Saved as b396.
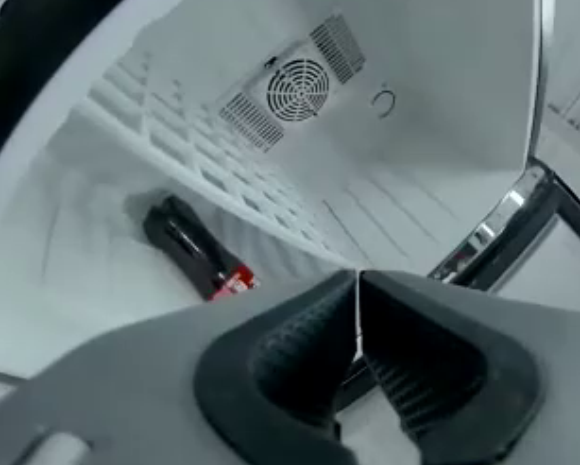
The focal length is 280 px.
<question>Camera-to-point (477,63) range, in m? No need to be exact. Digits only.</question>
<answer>0.19</answer>
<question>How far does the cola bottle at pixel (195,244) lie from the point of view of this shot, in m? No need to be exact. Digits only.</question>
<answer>0.34</answer>
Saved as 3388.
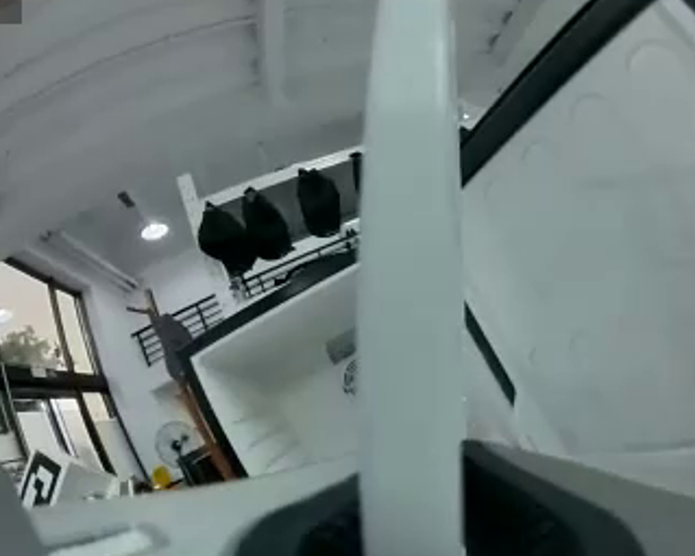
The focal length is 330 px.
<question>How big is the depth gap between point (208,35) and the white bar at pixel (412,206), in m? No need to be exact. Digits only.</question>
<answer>1.50</answer>
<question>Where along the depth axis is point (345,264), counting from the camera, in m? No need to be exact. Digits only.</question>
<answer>0.47</answer>
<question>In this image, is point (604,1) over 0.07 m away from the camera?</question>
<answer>yep</answer>
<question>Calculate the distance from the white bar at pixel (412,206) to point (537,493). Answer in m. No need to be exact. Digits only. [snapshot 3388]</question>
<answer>0.08</answer>
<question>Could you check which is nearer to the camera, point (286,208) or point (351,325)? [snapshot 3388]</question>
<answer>point (351,325)</answer>
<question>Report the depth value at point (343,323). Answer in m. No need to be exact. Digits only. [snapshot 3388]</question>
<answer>0.67</answer>
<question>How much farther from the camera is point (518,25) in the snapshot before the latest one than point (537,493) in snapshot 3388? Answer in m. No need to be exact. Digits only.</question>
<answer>0.06</answer>
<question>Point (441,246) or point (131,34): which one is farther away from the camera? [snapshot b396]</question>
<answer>point (441,246)</answer>
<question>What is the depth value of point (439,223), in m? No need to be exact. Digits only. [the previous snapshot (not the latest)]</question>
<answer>0.34</answer>
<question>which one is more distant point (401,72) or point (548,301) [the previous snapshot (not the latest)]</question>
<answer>point (401,72)</answer>
